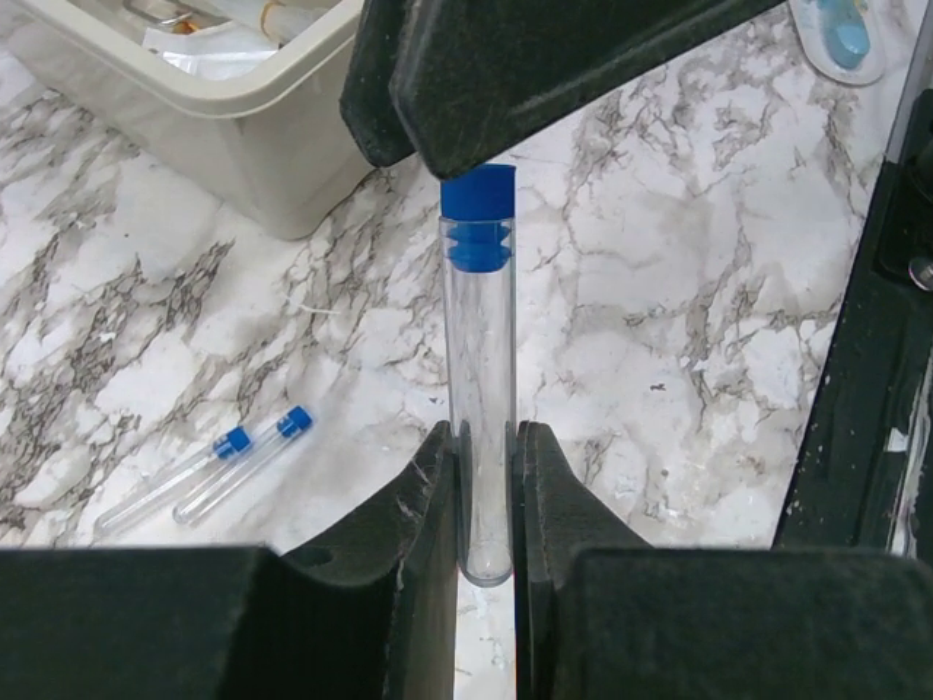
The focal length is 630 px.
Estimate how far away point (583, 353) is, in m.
0.39
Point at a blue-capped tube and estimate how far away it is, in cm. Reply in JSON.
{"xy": [217, 487], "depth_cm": 33.7}
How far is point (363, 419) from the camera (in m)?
0.36
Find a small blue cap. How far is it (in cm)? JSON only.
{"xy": [480, 196], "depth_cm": 9.9}
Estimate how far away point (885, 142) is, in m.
0.50
